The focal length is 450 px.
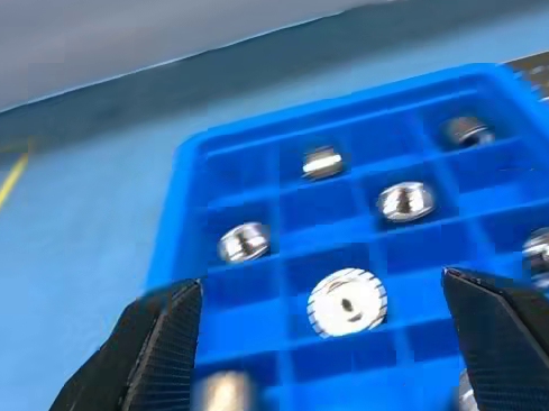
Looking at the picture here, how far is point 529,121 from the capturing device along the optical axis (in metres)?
0.259

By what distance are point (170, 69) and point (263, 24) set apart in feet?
0.435

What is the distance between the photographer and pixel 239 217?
0.981 feet

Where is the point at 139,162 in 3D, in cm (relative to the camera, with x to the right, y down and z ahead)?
(-13.3, -4.2, 44.1)

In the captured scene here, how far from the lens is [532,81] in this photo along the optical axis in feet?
1.121

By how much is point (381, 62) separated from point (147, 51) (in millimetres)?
303

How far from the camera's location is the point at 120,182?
42.5 cm

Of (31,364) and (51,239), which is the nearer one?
(31,364)

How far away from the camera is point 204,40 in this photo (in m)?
0.571

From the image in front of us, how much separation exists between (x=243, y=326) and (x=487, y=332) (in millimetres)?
191

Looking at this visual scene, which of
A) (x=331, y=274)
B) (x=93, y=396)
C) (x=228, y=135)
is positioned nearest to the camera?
(x=93, y=396)

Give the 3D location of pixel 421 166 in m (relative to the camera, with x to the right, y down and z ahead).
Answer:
(0.093, -0.024, 0.278)

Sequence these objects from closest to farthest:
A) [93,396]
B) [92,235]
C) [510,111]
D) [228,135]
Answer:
[93,396] < [510,111] < [228,135] < [92,235]

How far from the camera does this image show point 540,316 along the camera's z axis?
0.236 ft

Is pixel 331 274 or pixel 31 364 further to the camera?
pixel 31 364

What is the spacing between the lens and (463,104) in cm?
31.1

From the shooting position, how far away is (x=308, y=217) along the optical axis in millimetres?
301

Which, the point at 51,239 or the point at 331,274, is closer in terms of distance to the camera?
the point at 331,274

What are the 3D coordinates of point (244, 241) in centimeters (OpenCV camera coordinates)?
(-1.9, 2.4, 28.0)

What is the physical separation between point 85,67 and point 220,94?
218mm

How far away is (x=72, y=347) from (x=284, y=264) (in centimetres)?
15.8

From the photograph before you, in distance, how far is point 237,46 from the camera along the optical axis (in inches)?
22.52
